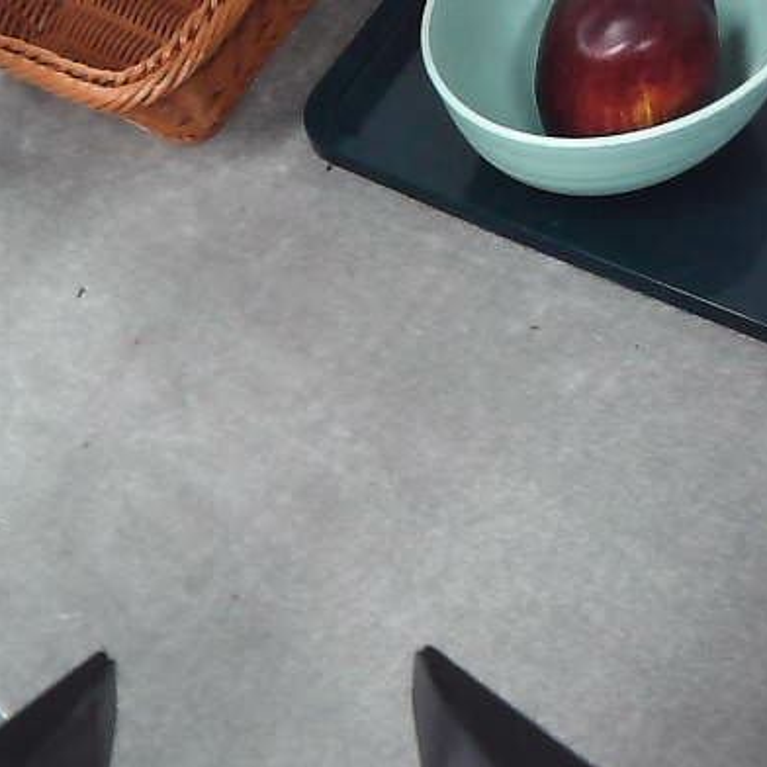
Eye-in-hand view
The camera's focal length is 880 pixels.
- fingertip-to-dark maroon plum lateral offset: 4.6 in right.
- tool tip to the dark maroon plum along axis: 8.0 in.
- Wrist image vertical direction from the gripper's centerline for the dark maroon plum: Up.
